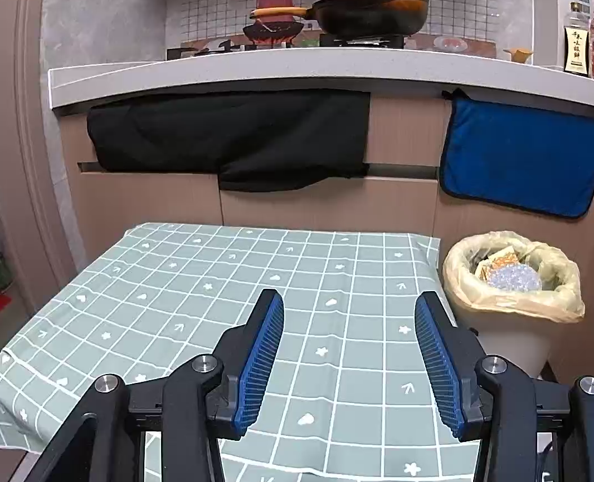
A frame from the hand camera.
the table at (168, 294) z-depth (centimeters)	49.0
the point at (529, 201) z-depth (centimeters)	56.3
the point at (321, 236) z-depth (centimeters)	65.3
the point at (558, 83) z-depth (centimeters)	43.2
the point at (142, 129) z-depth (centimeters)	66.6
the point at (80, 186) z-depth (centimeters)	79.7
